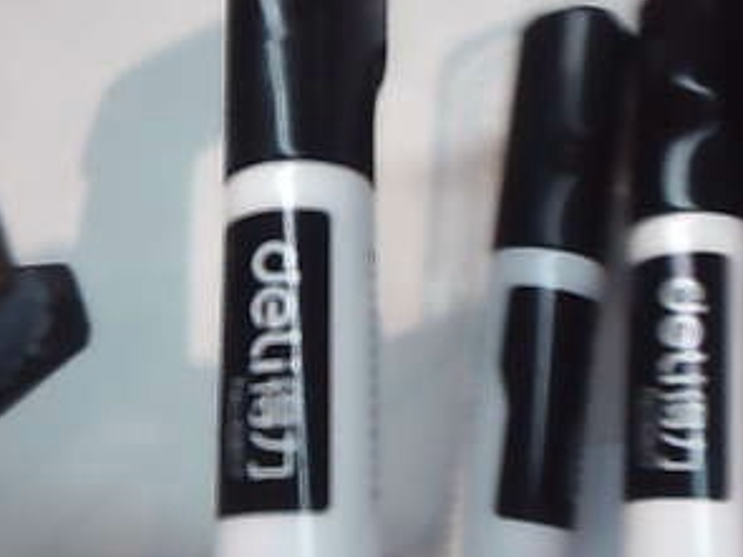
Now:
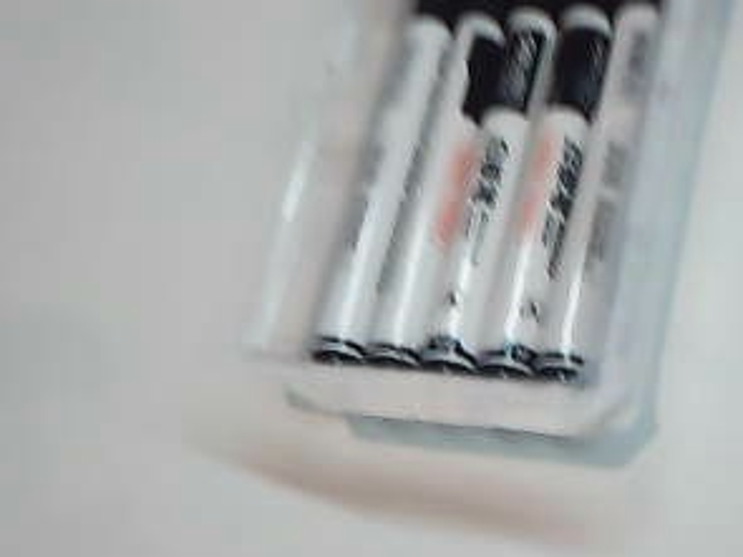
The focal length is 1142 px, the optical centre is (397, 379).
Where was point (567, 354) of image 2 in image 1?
out of view
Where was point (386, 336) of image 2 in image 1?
out of view
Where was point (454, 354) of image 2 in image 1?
out of view
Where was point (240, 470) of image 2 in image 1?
out of view
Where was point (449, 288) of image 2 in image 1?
out of view
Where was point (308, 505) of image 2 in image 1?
out of view
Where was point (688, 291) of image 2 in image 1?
out of view
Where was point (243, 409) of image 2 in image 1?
out of view
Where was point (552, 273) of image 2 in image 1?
out of view
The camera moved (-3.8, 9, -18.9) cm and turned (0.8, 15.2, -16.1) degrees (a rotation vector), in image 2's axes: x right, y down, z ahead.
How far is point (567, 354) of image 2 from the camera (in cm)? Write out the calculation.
In image 1: out of view, so can't triangulate
Depth by eye ≈ 27.7 cm
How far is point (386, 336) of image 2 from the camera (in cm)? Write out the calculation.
In image 1: out of view, so can't triangulate
Depth by eye ≈ 29.7 cm
